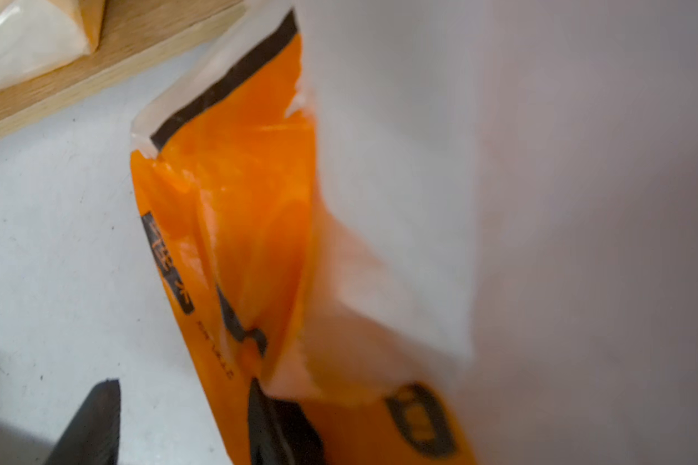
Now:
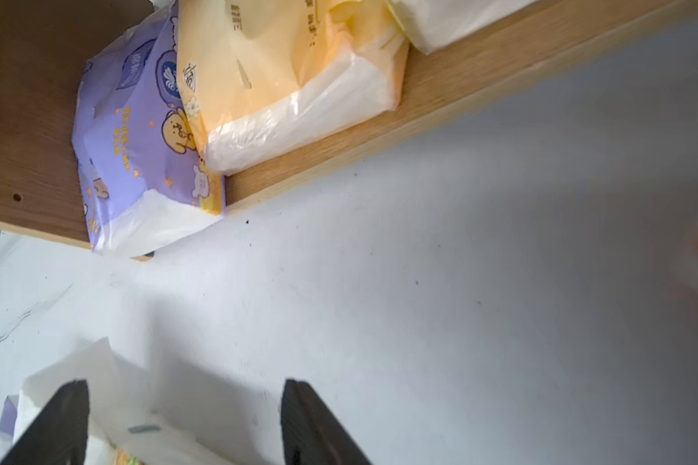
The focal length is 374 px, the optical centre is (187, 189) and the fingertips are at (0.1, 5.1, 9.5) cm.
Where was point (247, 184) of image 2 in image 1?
out of view
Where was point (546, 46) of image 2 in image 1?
[203, 8]
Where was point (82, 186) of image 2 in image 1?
out of view
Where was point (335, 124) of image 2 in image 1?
[30, 64]
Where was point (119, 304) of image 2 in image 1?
out of view
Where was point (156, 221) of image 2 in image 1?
out of view
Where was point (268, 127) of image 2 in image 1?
out of view
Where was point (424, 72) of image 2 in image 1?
[119, 17]
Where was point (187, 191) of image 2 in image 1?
out of view
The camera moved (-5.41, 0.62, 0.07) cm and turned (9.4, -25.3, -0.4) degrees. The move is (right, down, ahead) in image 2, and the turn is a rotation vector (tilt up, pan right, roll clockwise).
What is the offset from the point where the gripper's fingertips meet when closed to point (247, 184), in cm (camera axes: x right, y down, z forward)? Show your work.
Same point in image 1: out of view, so can't triangulate
Estimated depth ≈ 20.6 cm
Right of the camera = (x - centre x) * depth / focal length = (247 - 187) * 20.6 / 374 = 3.3 cm
Down from the camera = (y - centre y) * depth / focal length = (184 - 189) * 20.6 / 374 = -0.3 cm
From the fingertips = (right, down, depth) - fingertips = (3.3, -0.3, 20.6) - (0.1, 5.1, 9.5) = (3.2, -5.4, 11.1) cm
Would closing now pinch that exact spot? no
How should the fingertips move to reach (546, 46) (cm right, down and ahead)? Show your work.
Same point in image 1: (203, 8)
Lens distortion: small
With the camera's turn undone = (203, 8) rotated by (-9.4, 25.3, 0.4) degrees = (378, 63)
Disparity in x = 378 - 546 = -168 px
Pixels from centre = 378 - 187 = 191 px
Depth = (focal length * move right - pixels from centre * move ahead) / disparity = (374 * (-5.41) - 191 * 0.07) / (-168) = (-2023.34 - 13.37) / (-168) = -2036.71 / (-168) = 12.1 cm
Right of the camera ≈ 11.7 cm
Down from the camera ≈ -4.3 cm
From the fingertips = (right, down, depth) - fingertips = (11.7, -4.3, 12.1) - (0.1, 5.1, 9.5) = (11.6, -9.4, 2.6) cm
Would closing now pinch that exact spot? no
